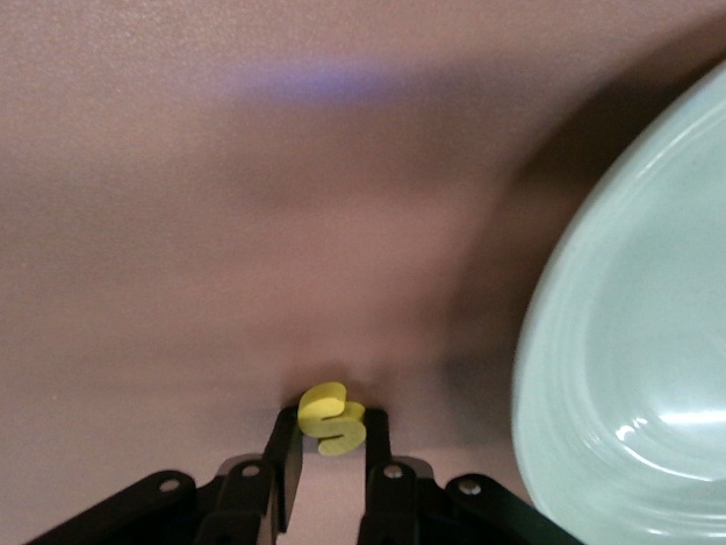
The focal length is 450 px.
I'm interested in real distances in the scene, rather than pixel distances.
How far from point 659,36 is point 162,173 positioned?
0.13 meters

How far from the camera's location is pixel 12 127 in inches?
4.53

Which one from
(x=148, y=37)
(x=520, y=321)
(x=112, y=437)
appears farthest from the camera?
(x=112, y=437)

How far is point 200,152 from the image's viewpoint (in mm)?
118

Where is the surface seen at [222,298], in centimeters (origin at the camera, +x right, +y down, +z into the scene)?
(-4.2, 0.8, 13.6)

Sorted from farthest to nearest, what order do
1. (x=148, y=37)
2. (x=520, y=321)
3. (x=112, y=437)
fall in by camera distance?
(x=112, y=437) > (x=520, y=321) > (x=148, y=37)

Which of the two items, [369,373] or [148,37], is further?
[369,373]

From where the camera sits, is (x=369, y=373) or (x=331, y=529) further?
(x=331, y=529)

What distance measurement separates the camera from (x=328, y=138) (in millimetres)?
116

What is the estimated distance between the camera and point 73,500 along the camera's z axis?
172 millimetres

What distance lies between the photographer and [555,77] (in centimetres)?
10.9

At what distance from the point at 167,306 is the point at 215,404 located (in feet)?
0.13

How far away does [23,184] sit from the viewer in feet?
0.40

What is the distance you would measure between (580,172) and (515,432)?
0.237 feet

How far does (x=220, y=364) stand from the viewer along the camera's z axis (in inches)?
5.73

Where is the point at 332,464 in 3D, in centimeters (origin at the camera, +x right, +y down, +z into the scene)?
(-1.1, 7.0, 16.3)

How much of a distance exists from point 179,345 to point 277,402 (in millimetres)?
37

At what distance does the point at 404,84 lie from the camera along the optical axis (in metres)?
0.11

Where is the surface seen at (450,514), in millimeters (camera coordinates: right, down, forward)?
(21, 58, 107)

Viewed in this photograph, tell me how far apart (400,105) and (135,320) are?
10.1cm

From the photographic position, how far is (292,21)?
105 millimetres

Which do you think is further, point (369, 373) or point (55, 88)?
point (369, 373)

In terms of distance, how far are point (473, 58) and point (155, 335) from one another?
0.12 metres
